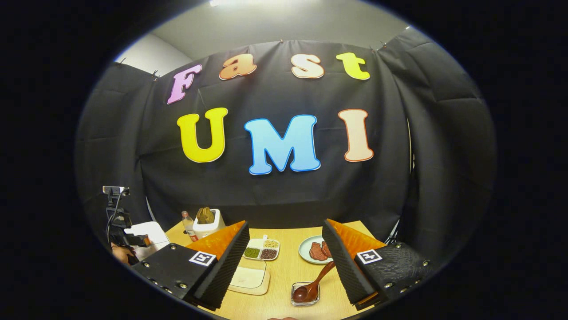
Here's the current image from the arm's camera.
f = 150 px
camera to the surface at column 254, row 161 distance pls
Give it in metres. 0.662
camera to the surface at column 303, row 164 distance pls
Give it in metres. 0.660
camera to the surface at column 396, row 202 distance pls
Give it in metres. 0.619
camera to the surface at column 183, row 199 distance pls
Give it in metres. 0.678
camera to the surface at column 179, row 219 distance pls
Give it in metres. 0.686
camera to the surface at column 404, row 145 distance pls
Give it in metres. 0.599
